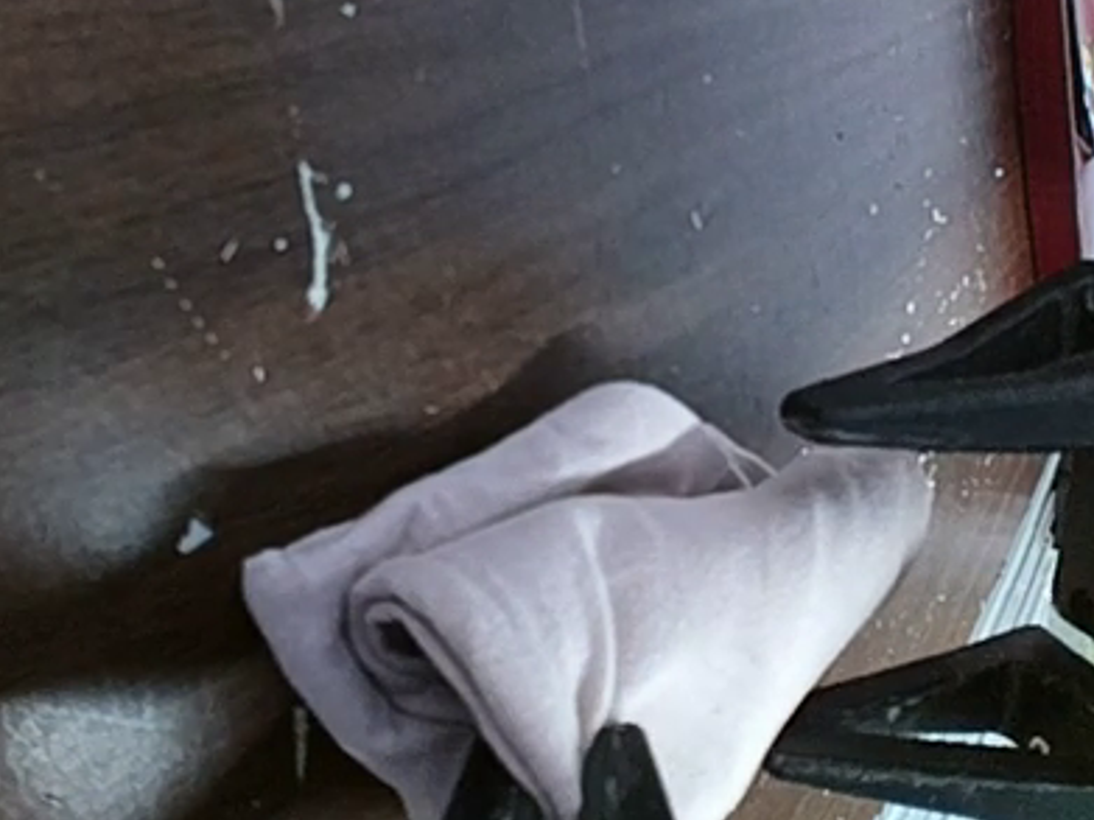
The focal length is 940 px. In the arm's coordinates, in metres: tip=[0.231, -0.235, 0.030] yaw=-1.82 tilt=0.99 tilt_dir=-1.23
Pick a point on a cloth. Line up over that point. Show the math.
Cloth: pixel (602, 569)
Spot straight below the gripper: (407, 706)
Gap right in the picture ≈ 0.003 m
Gap up in the picture ≈ 0.022 m
Picture right, in the arm's axes = (cos(yaw), sin(yaw)) = (cos(-1.82), sin(-1.82)) = (-0.247, -0.969)
Picture up, in the arm's axes = (-sin(yaw), cos(yaw)) = (0.969, -0.247)
Move = gap right · picture right + gap up · picture up = 0.003 · (-0.247, -0.969) + 0.022 · (0.969, -0.247) = (0.021, -0.008) m
Goal = tip + move = (0.231, -0.235) + (0.021, -0.008) = (0.252, -0.243) m
Length of the move = √(0.021² + (-0.008)²) = 0.022 m
Lined up before the move (within 0.02 m)? 0.022 ≥ 0.02, so no
